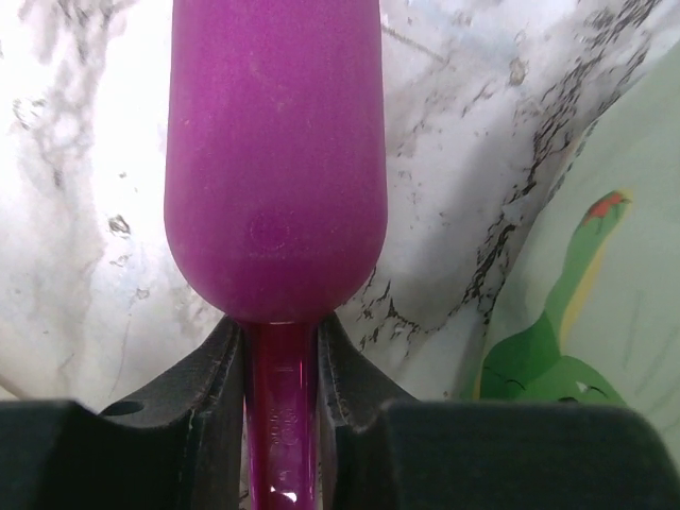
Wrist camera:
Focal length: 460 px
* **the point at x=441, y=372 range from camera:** 17.6 cm
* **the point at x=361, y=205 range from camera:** 11.1 cm
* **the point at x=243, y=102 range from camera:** 10.4 cm
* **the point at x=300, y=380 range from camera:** 11.9 cm
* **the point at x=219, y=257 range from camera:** 10.6 cm
